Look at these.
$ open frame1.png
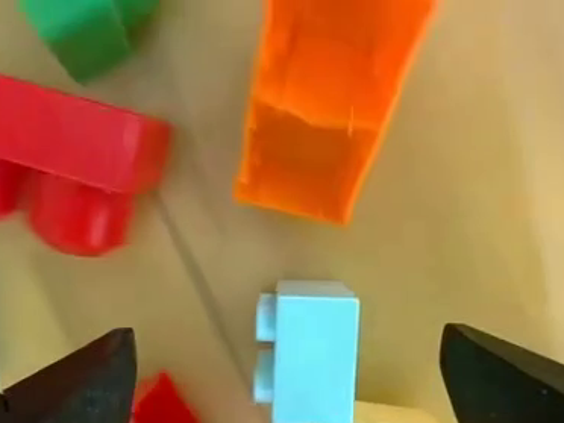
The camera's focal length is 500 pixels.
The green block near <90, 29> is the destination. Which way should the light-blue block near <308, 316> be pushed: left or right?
left
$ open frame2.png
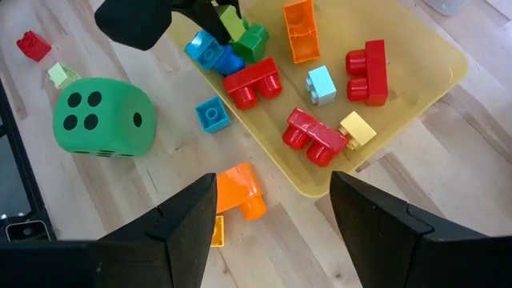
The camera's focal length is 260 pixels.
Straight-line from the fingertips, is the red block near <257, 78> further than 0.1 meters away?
yes
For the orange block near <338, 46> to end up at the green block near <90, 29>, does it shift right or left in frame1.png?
left
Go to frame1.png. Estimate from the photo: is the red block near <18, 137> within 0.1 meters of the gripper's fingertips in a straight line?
yes
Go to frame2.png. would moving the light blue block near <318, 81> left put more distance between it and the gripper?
no
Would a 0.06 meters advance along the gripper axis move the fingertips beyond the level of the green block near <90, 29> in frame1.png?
yes
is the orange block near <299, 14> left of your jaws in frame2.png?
no
